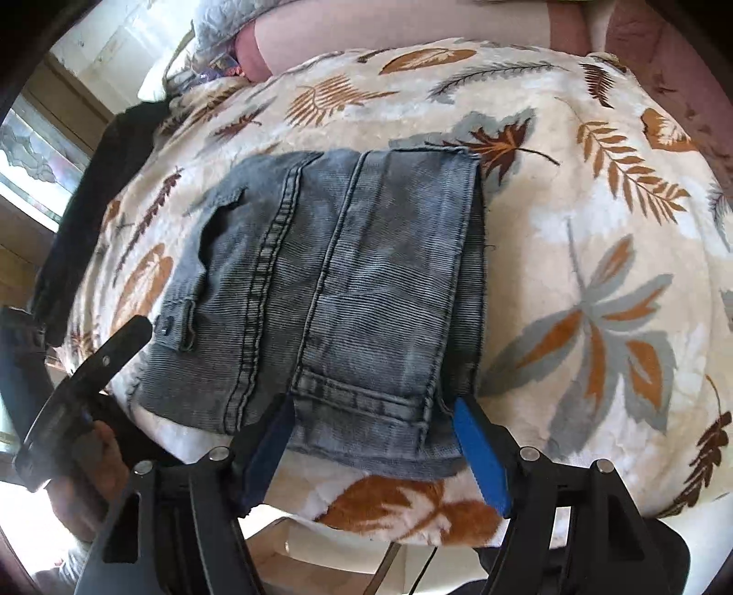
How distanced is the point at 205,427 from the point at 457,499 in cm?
15.3

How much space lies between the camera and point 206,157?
1.071ft

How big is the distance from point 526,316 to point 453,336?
5.1 centimetres

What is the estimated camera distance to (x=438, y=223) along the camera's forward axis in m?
0.139

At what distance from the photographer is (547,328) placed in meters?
0.138

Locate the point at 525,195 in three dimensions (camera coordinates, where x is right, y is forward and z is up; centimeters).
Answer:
(11.2, 16.7, 9.2)

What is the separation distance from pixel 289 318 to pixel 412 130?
0.708 ft

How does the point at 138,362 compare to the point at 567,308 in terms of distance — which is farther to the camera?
the point at 138,362

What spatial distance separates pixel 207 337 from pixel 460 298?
141 mm

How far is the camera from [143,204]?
341mm

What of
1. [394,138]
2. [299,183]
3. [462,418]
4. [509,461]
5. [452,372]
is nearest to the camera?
[509,461]

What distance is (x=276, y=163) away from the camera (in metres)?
0.181

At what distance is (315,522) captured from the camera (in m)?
0.153

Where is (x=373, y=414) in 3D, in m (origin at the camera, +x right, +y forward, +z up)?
(0.001, 0.126, -0.043)

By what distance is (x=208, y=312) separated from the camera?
0.146 meters

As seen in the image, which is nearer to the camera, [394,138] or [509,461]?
[509,461]

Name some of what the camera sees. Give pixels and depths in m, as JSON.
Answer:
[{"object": "grey-blue washed denim pants", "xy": [348, 292], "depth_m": 0.138}]

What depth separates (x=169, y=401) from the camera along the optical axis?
14.6cm
